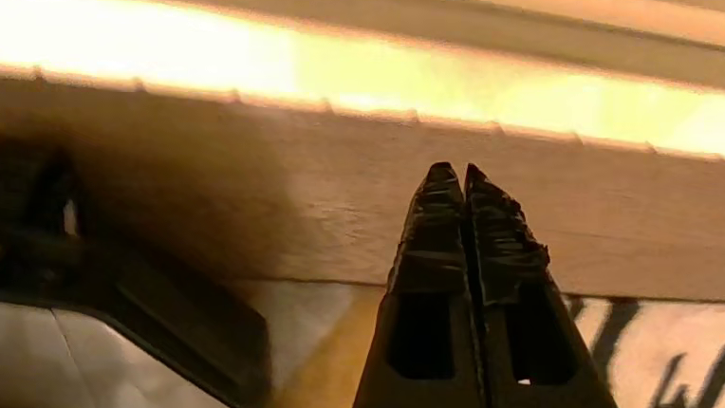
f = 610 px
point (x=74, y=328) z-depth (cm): 38.8
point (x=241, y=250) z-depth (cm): 64.3
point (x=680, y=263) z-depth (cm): 67.6
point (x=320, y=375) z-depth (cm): 72.2
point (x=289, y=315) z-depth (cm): 68.2
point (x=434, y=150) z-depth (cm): 59.6
